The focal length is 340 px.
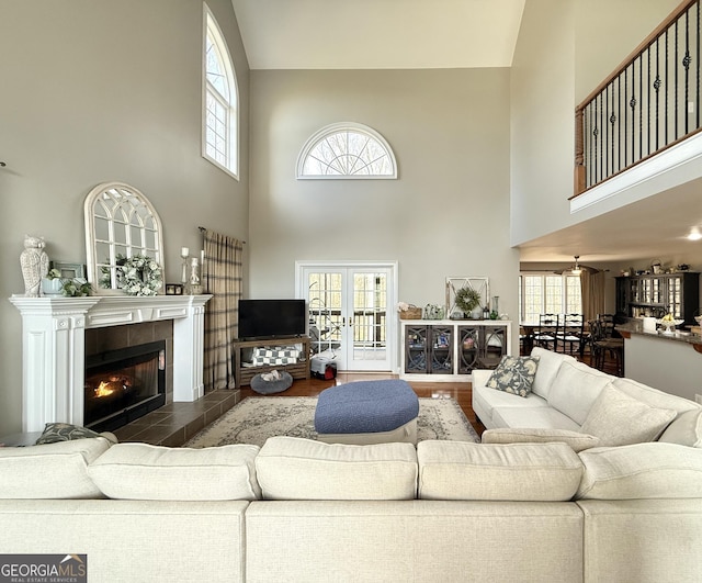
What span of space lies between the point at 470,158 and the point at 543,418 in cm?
458

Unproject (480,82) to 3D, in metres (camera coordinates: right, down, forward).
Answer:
(2.22, -3.56, 5.80)

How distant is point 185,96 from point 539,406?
197 inches

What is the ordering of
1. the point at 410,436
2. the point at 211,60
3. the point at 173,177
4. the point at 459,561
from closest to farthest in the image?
the point at 459,561 < the point at 410,436 < the point at 173,177 < the point at 211,60

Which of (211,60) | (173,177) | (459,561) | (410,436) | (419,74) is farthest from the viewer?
(419,74)

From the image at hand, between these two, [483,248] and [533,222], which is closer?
[533,222]

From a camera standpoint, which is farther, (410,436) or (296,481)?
(410,436)

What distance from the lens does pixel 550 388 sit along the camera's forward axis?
9.95 ft

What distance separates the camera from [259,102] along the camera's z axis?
5914 millimetres

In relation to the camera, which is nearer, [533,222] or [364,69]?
[533,222]

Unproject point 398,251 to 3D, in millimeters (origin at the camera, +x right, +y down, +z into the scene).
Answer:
(827, -684, 5879)

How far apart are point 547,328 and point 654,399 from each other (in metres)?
6.78

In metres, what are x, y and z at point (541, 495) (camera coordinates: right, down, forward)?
(0.69, 0.74, 1.22)

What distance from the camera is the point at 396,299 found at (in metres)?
5.88

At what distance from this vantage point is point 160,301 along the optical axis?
3422 mm

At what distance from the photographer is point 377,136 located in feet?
19.2

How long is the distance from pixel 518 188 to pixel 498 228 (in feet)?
2.32

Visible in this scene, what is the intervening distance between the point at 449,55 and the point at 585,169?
342 centimetres

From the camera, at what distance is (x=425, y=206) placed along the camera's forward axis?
19.3ft

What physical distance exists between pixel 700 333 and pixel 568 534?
4.38 metres

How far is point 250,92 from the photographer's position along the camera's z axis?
5922 millimetres

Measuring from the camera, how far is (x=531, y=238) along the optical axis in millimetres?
4961

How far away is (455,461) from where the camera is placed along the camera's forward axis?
1.27 m
